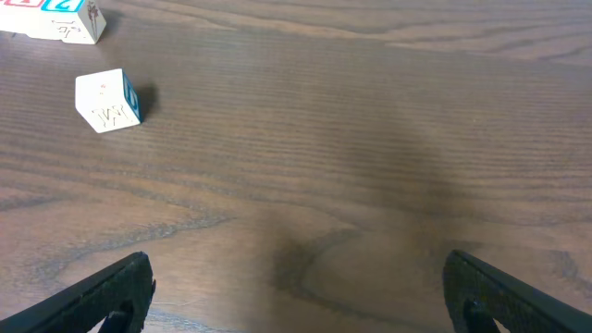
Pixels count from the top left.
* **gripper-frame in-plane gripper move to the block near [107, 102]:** Left by 5 inches, then up by 1 inch.
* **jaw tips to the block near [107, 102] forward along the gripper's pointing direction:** 5 inches.
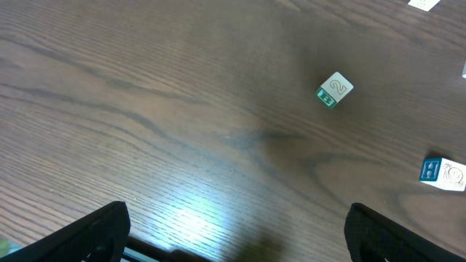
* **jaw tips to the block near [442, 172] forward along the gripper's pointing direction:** 6 inches.
